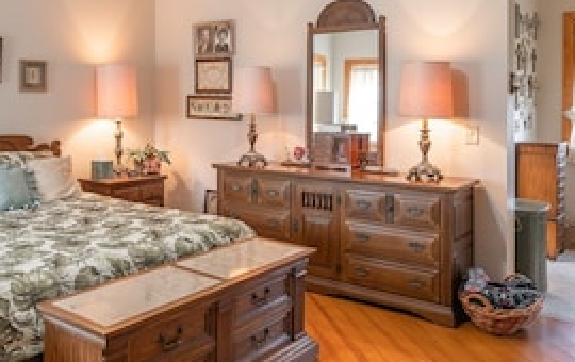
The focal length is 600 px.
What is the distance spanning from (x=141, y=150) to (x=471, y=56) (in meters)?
2.89

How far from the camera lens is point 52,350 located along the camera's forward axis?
2.21 meters

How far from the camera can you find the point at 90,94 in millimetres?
4958

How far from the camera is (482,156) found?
13.7 feet

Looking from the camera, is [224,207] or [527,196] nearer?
[224,207]

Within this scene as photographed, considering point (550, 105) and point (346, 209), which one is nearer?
point (346, 209)

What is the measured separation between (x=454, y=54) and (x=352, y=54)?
0.72 m

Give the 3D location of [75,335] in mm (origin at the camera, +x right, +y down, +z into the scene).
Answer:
(-764, 545, 2109)

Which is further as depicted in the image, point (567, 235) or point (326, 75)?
point (567, 235)

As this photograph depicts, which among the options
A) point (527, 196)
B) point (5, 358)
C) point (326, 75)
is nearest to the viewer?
point (5, 358)

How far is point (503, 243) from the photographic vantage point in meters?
4.13

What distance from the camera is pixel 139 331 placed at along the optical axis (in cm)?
218

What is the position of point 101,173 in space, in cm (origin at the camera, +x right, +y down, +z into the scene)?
(-156, -7, 481)

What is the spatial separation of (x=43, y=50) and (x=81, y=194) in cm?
131

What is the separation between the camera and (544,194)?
553 cm

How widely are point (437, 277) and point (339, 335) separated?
2.34ft

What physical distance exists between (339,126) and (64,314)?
9.40 ft

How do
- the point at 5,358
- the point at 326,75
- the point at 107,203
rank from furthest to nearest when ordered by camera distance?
the point at 326,75 → the point at 107,203 → the point at 5,358

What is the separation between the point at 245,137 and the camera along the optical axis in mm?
5100

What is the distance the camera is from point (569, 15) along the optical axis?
6.00m

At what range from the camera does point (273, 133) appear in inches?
195

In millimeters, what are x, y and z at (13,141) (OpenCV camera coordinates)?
(-2106, -302, 4336)

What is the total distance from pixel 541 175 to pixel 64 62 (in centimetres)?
415
